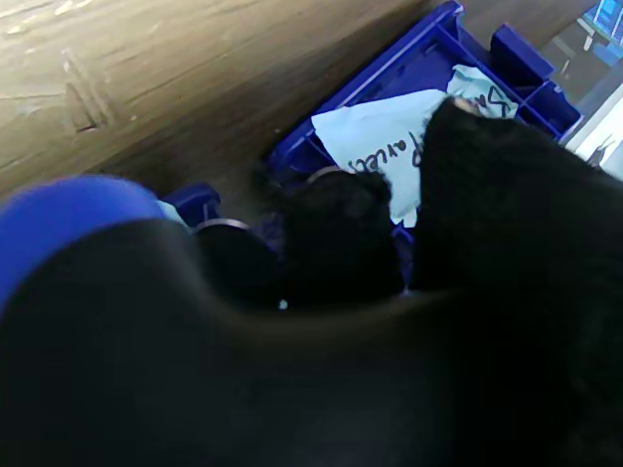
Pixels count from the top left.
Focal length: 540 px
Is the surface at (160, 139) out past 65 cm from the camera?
No.

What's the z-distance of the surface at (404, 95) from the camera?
38.7 cm.

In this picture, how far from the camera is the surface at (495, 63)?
39.6 cm.

